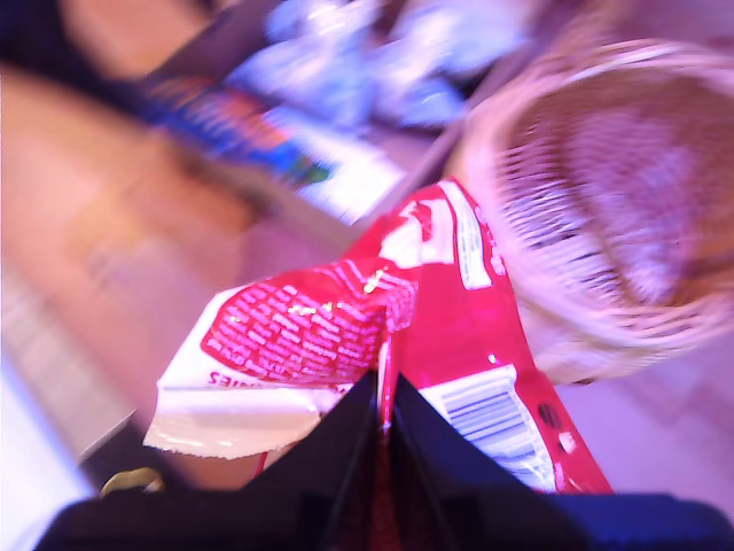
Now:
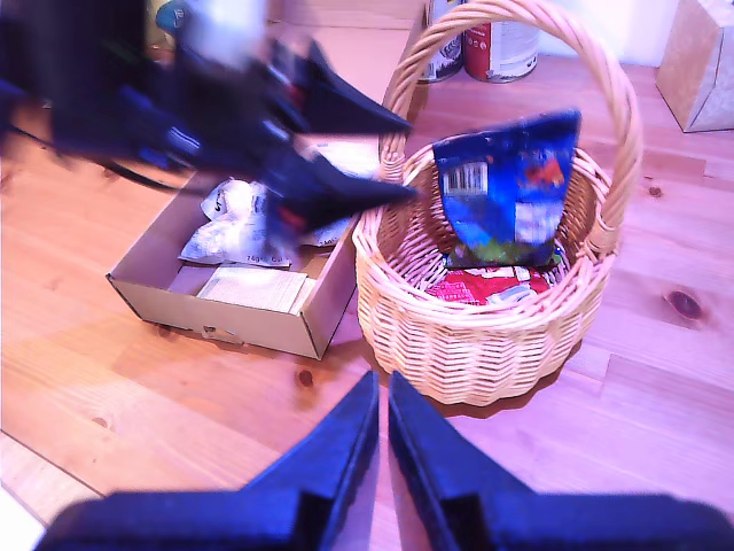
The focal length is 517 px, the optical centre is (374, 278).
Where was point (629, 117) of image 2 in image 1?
out of view
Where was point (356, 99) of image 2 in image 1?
out of view
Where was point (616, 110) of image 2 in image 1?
out of view
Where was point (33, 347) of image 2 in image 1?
[21, 141]
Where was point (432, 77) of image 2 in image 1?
out of view
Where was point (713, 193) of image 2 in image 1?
out of view
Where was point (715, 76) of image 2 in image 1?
out of view
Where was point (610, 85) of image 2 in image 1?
out of view
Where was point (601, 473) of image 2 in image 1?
hidden
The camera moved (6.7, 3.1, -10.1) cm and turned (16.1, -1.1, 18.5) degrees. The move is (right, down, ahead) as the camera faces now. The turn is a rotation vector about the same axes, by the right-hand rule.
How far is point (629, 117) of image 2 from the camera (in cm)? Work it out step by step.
In image 1: out of view, so can't triangulate
Depth ≈ 27.2 cm
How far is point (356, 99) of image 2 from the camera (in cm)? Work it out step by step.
In image 1: out of view, so can't triangulate
Depth ≈ 32.7 cm
